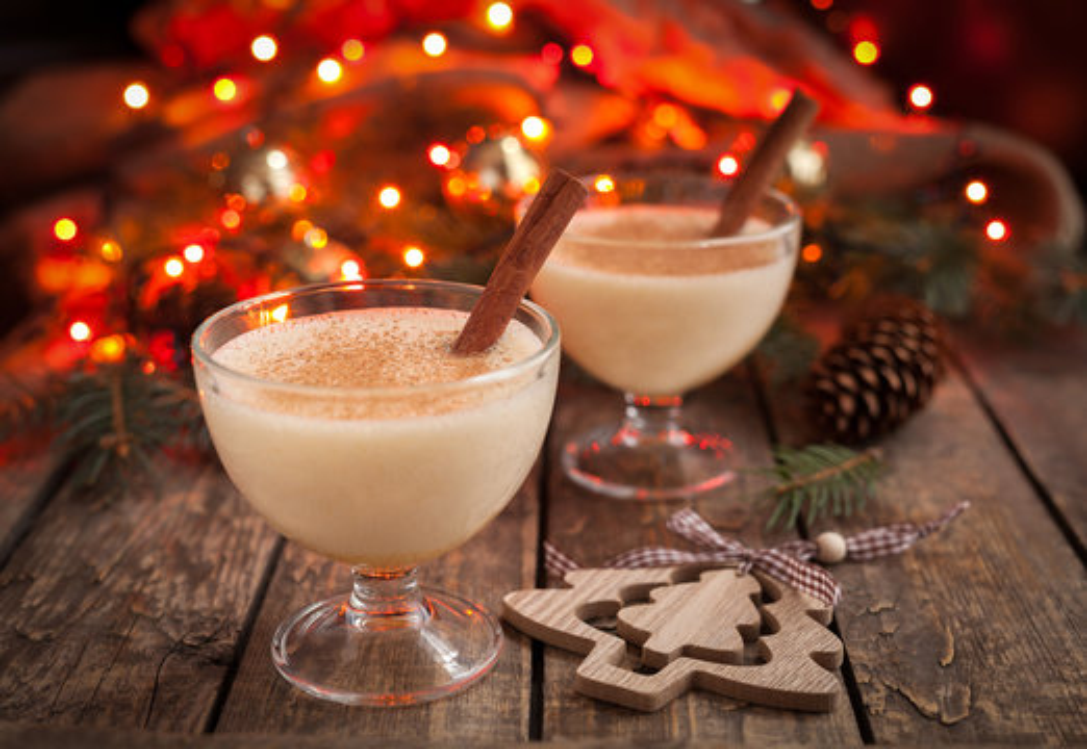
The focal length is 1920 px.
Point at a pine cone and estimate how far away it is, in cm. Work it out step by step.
Pixel: (877, 371)
Edge pixels: (823, 433), (931, 313)
Size in the image = √((931 − 823)² + (433 − 313)²) = 161 px
Real size ≈ 5.6 cm
Distance = focal length × real size ÷ size in the image = 1920 × 5.6 ÷ 161 = 66.8 cm
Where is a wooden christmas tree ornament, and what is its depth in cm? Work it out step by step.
Pixel: (686, 635)
Edge pixels: (502, 610), (840, 656)
Size in the image = √((840 − 502)² + (656 − 610)²) = 341 px
Real size ≈ 9.2 cm
Distance = focal length × real size ÷ size in the image = 1920 × 9.2 ÷ 341 = 51.8 cm
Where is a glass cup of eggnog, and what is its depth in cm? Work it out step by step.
Pixel: (375, 465)
Edge pixels: (359, 281), (405, 702)
Size in the image = √((405 − 359)² + (702 − 281)²) = 424 px
Real size ≈ 10.9 cm
Distance = focal length × real size ÷ size in the image = 1920 × 10.9 ÷ 424 = 49.4 cm
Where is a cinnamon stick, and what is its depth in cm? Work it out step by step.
Pixel: (521, 261)
Edge pixels: (467, 352), (571, 177)
Size in the image = √((571 − 467)² + (352 − 177)²) = 204 px
Real size ≈ 5.4 cm
Distance = focal length × real size ÷ size in the image = 1920 × 5.4 ÷ 204 = 50.8 cm
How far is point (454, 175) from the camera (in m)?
0.75
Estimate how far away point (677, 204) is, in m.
0.66
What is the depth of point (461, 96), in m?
0.78
